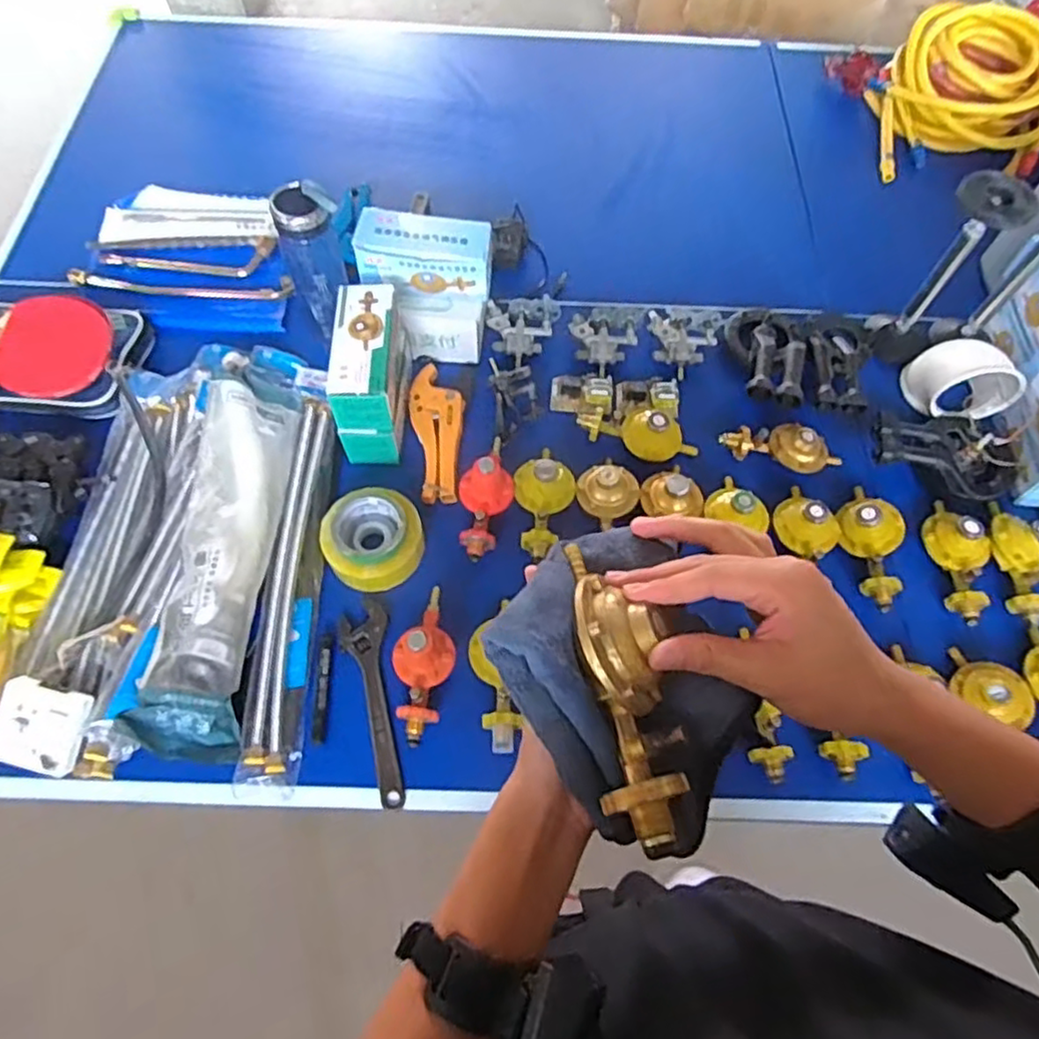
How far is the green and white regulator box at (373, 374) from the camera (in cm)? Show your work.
Opposite edges: (377, 284), (359, 464)
True size across the line of sight ≈ 24.6 cm
Apparent size = sqrt((377 - 359)^2 + (464 - 284)^2) = 181 px
Focal length ≈ 690 px
Depth = focal length * true size / apparent size = 690 * 24.6 / 181 = 93.8 cm
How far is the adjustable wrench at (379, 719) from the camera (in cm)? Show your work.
Opposite edges: (365, 598), (387, 809)
True size across the line of sight ≈ 25.3 cm
Apparent size = sqrt((387 - 365)^2 + (809 - 598)^2) = 212 px
Depth = focal length * true size / apparent size = 690 * 25.3 / 212 = 82.3 cm
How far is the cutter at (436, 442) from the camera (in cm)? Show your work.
Opposite edges: (431, 363), (431, 505)
True size across the line of sight ≈ 20.2 cm
Apparent size = 505 - 363 = 142 px
Depth = focal length * true size / apparent size = 690 * 20.2 / 142 = 98.2 cm
